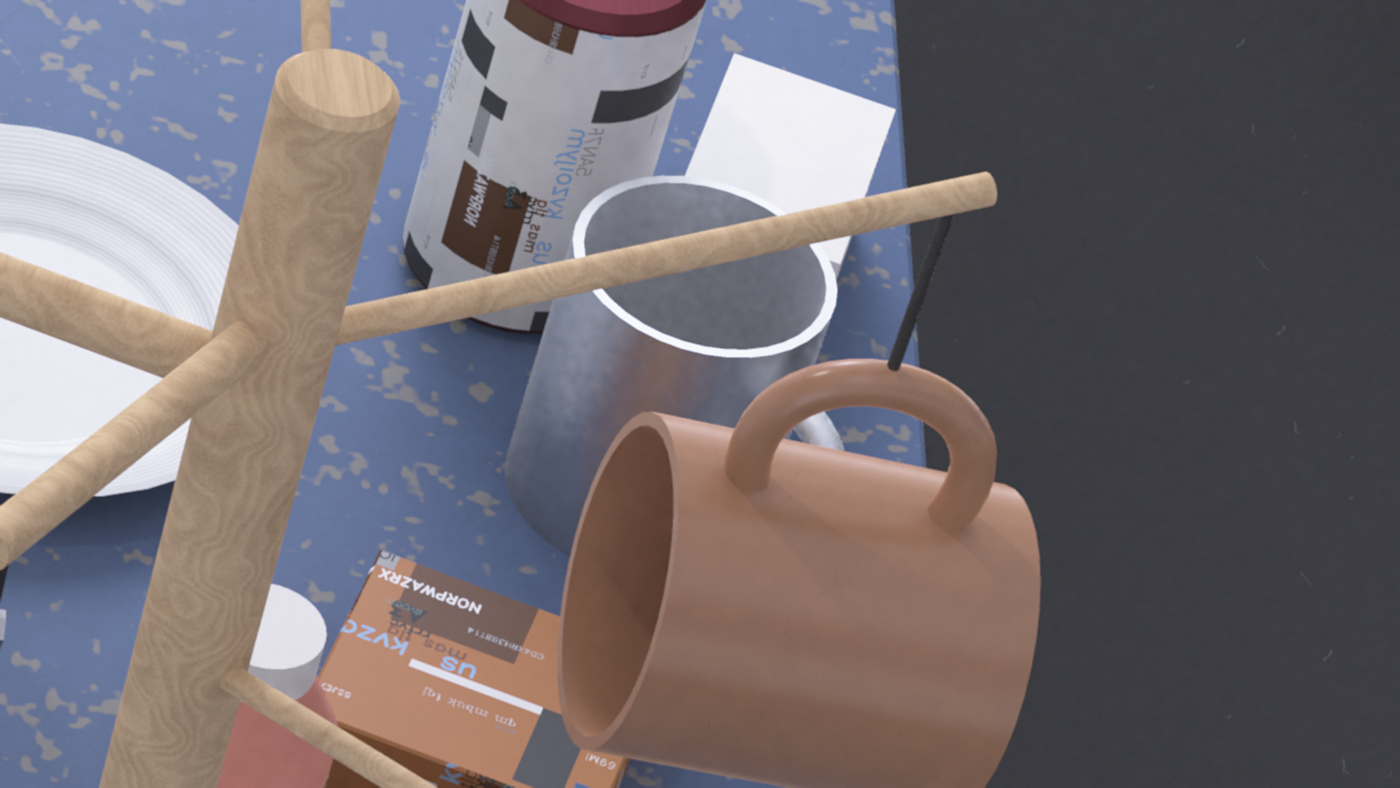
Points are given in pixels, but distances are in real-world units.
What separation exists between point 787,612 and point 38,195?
51.5 cm

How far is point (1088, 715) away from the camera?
9.131 ft

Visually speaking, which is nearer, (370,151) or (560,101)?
(370,151)

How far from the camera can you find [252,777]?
138.7 centimetres

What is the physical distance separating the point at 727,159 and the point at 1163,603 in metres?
1.227

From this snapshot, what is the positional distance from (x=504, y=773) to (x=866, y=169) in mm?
277

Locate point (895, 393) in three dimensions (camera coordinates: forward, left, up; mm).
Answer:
(1172, -41, 0)

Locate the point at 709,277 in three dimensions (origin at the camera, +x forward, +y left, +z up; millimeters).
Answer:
(1612, -3, 33)

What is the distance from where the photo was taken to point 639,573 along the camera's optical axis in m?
1.244

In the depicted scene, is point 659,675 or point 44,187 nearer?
point 659,675

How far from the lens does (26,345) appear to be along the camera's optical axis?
5.242ft

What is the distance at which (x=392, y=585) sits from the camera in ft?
4.999

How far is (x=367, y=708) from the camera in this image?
148.7cm

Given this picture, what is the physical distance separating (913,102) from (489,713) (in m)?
1.651

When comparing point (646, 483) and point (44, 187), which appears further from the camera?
point (44, 187)

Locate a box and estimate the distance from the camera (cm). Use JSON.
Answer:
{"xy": [454, 686], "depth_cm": 150.1}

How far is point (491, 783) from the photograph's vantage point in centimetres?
147.8

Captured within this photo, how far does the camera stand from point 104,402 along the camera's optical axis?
5.210 ft
